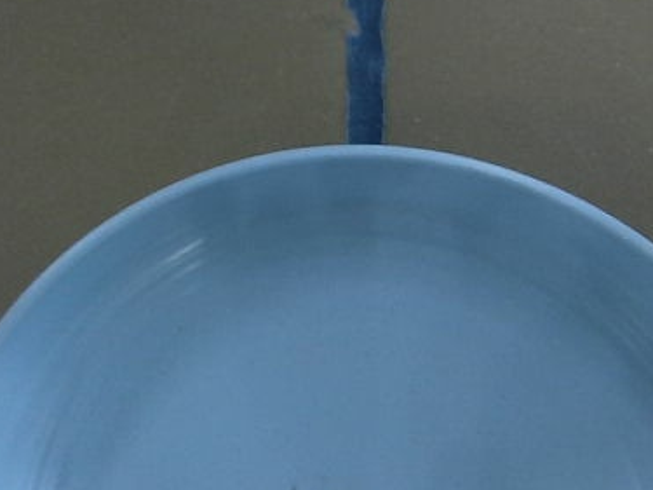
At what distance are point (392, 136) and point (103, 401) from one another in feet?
0.316

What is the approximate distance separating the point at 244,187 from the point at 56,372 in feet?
0.208

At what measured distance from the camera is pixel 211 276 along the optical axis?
0.193 m

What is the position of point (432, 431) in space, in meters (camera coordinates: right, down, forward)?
(0.025, 0.044, 0.194)

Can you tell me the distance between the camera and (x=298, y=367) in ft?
0.643

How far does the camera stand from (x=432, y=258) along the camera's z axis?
0.191 meters

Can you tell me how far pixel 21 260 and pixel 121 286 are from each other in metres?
0.038

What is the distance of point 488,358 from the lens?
0.630 ft

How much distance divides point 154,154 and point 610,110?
0.374ft

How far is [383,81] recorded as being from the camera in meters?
0.202

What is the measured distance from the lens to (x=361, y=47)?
0.665ft

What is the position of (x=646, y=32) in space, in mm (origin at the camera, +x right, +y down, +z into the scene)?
(78, -52, 197)

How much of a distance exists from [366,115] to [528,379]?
75 mm

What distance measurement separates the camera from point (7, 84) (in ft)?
0.687

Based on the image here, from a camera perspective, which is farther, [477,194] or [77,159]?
[77,159]

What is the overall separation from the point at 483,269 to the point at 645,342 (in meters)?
0.038

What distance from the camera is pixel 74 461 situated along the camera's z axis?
19.6cm

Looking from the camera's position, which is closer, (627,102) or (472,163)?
(472,163)

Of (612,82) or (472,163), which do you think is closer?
(472,163)

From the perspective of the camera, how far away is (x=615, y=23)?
0.198 meters

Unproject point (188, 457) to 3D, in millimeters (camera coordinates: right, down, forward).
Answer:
(-34, 52, 197)
